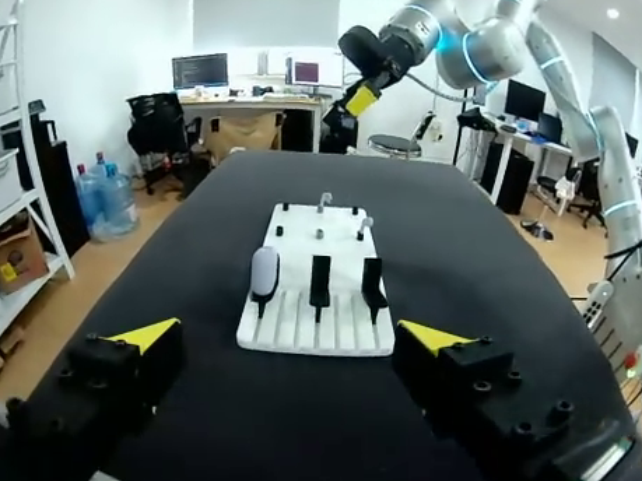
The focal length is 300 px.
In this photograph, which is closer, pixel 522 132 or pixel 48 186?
pixel 48 186

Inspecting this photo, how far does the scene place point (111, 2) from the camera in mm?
1338

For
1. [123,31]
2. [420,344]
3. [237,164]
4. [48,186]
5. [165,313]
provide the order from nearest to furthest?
[420,344]
[165,313]
[237,164]
[48,186]
[123,31]

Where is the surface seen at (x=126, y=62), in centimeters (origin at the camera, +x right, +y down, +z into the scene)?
(-168.3, -156.2, 181.9)

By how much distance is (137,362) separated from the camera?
70 millimetres

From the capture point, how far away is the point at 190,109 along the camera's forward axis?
228.6 centimetres

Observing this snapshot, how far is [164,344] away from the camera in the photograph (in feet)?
0.291

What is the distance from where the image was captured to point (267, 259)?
11.97 inches

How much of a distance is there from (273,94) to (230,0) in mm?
1228

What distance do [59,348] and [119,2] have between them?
267.4cm

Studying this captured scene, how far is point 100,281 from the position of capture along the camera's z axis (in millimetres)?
1285

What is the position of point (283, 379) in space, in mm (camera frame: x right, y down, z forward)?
(-31, 127, 245)

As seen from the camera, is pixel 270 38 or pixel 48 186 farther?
pixel 270 38

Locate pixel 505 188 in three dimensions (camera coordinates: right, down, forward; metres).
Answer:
(1.632, -0.416, 2.189)

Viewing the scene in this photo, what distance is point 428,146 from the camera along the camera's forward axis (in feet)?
9.485

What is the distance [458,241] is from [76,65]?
2496 millimetres

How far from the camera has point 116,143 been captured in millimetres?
2001

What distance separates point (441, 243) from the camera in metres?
0.453

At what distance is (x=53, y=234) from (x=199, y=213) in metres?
1.346

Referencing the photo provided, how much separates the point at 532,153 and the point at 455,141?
956 mm

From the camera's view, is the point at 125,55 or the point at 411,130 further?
the point at 411,130

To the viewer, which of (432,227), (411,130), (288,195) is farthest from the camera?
(411,130)

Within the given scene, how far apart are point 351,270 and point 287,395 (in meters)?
0.187
